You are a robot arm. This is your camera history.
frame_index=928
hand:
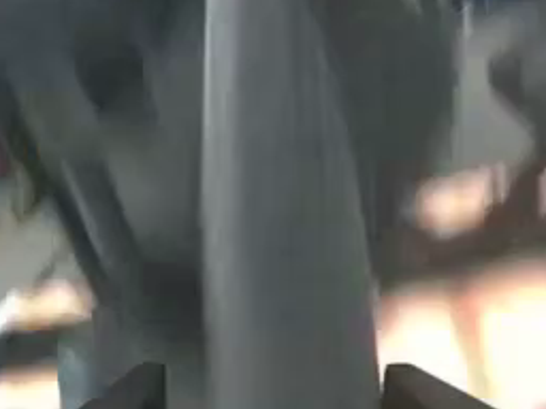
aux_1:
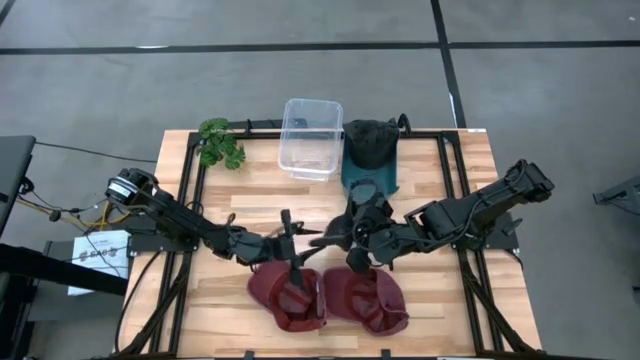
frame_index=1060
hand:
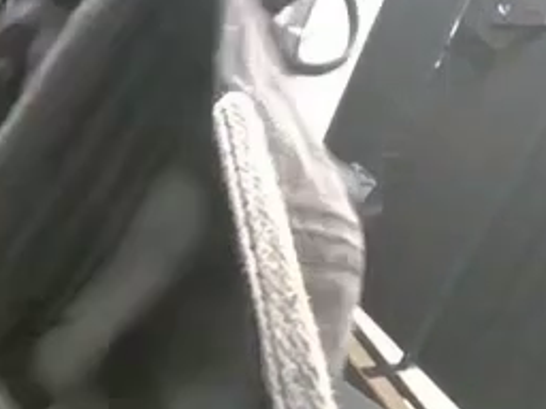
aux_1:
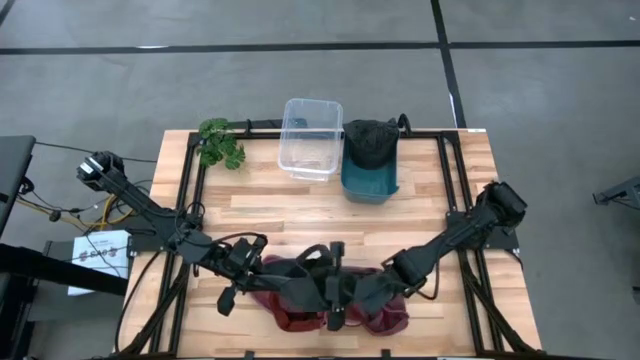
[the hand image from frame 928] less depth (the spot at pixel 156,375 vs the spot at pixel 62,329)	The spot at pixel 156,375.
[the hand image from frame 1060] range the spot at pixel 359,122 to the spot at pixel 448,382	116.2 cm.
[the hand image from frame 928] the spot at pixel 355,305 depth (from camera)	10.2 cm.
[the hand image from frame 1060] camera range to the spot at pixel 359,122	301.5 cm.
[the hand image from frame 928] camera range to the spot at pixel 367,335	10.2 cm.
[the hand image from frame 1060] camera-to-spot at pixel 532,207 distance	218.9 cm.
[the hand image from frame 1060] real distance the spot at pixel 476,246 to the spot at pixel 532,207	24.9 cm.
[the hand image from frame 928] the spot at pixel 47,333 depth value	68.6 cm.
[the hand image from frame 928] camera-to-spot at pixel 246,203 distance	10.2 cm.
